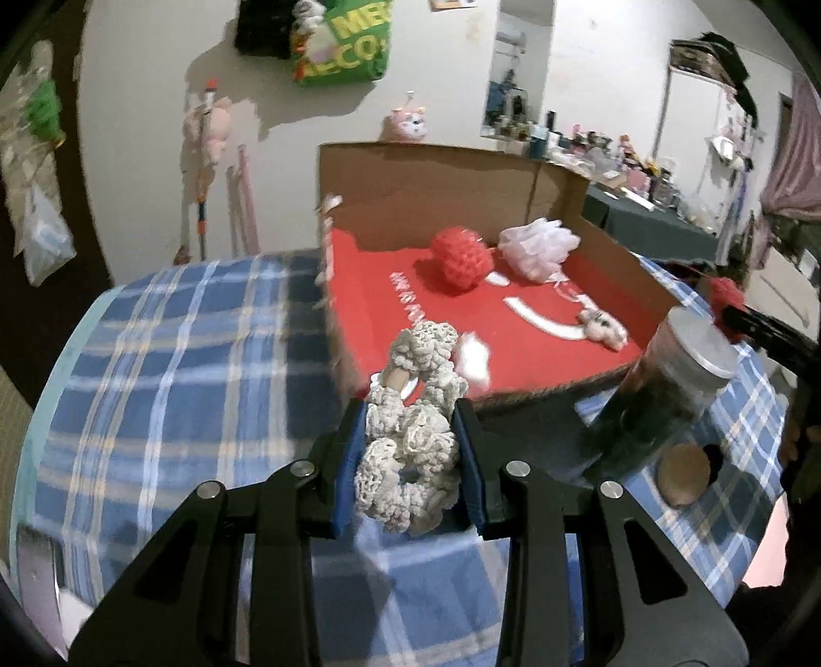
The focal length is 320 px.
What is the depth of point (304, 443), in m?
0.19
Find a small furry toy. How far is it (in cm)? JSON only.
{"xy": [601, 326], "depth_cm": 29.3}
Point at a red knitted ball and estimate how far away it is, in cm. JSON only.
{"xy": [460, 257], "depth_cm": 30.5}
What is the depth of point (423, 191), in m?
0.35
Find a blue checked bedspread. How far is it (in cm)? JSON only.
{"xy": [170, 359], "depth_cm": 22.2}
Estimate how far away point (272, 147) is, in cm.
95.9
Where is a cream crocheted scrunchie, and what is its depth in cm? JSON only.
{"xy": [411, 442], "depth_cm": 9.6}
